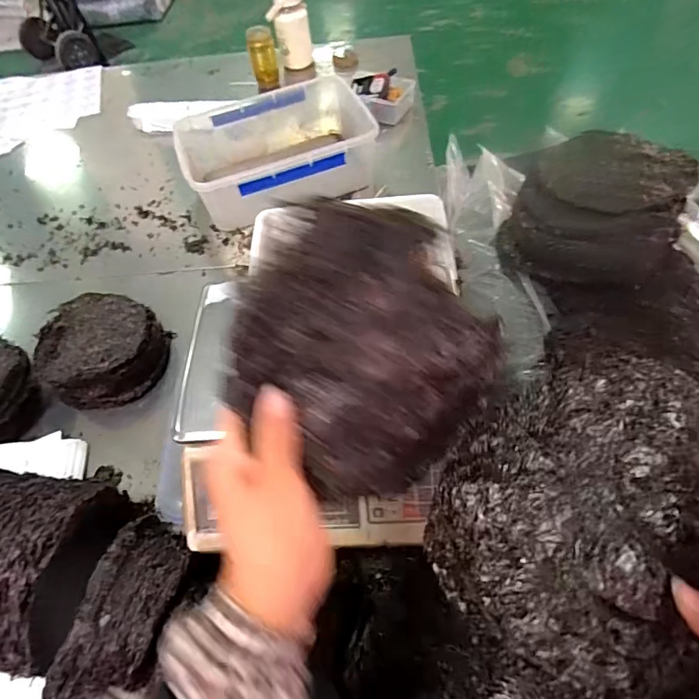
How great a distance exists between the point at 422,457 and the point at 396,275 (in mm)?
133

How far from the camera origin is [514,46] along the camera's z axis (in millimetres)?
2301

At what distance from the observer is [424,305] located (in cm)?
32.7

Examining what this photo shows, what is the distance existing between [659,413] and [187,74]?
69.21 inches

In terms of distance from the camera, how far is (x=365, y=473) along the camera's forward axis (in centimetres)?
32.2

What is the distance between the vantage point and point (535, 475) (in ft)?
1.06

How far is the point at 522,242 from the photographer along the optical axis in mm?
685

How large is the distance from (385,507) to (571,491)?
9.71 inches

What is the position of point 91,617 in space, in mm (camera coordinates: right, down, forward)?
(-249, 258, 464)

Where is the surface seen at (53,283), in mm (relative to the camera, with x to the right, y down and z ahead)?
(-643, -143, 1048)

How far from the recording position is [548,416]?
33.7cm

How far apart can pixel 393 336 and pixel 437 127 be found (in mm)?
2381

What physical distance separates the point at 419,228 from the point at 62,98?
64.05 inches

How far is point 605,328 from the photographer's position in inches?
24.39

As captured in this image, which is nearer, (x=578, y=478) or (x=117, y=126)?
(x=578, y=478)

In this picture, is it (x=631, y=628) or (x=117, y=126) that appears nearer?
(x=631, y=628)

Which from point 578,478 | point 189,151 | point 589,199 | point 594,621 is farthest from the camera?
point 189,151

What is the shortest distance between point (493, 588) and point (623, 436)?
128 millimetres

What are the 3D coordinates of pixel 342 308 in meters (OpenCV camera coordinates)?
(-0.004, -0.026, 0.308)

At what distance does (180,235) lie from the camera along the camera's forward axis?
3.609ft

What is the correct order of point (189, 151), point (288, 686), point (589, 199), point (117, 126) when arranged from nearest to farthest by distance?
point (288, 686), point (589, 199), point (189, 151), point (117, 126)

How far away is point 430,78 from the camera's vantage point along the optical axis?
8.119 ft
